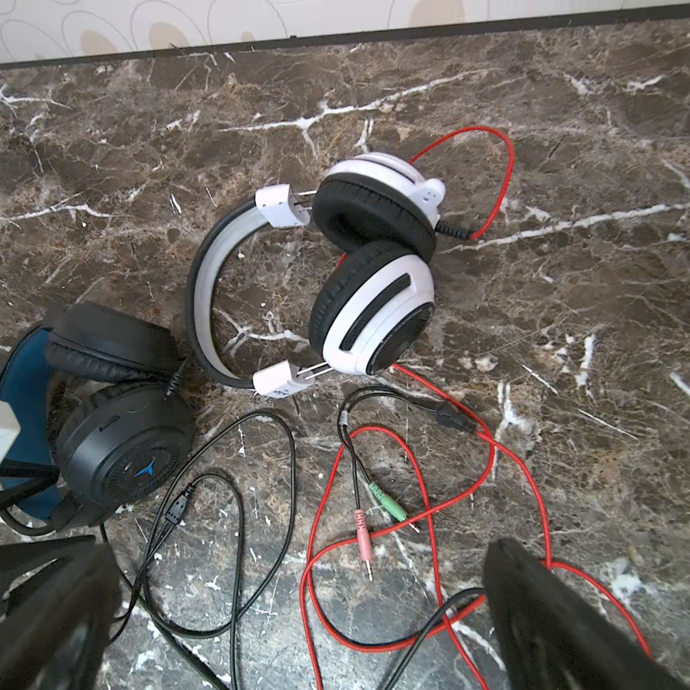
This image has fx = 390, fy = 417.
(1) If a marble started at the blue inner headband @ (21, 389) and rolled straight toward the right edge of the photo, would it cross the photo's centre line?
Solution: yes
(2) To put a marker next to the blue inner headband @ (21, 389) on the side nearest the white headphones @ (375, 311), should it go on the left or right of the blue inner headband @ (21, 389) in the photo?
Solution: right
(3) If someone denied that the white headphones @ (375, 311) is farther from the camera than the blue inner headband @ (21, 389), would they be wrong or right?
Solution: right
